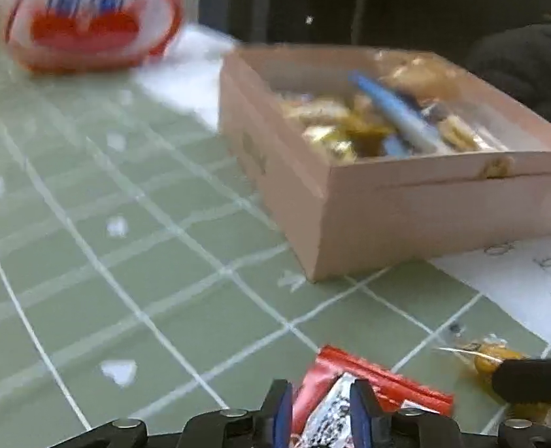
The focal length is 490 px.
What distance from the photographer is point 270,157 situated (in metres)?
0.276

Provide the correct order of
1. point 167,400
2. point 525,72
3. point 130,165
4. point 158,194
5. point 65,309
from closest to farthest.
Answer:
point 167,400 → point 65,309 → point 158,194 → point 130,165 → point 525,72

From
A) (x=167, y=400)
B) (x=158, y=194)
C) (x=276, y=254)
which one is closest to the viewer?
(x=167, y=400)

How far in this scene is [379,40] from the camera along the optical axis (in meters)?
2.184

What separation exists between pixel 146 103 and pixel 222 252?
0.226 m

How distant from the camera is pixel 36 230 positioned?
26.3 centimetres

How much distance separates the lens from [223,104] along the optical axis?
1.191ft

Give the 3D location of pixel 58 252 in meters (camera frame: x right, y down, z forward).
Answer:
(-0.119, 0.013, 0.249)

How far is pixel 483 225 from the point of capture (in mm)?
270

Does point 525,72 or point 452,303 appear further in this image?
point 525,72

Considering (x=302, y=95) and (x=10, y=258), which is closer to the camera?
(x=10, y=258)

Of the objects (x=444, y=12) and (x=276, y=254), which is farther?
(x=444, y=12)

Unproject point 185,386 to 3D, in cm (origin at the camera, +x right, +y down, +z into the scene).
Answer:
(-3.7, 6.4, 18.5)

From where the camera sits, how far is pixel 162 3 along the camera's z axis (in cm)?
48.1

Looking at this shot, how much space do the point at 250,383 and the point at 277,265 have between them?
77 millimetres

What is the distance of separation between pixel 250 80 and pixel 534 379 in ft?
0.755

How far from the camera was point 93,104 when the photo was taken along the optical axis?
0.421m

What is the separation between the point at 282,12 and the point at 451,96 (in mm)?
2121

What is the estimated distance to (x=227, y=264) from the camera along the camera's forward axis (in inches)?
9.81

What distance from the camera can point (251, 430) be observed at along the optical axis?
9.6 cm

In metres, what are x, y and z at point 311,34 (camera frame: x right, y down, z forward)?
(0.159, -0.917, 2.246)

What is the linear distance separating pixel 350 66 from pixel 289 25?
2.057 meters

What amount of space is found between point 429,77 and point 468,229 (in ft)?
0.468
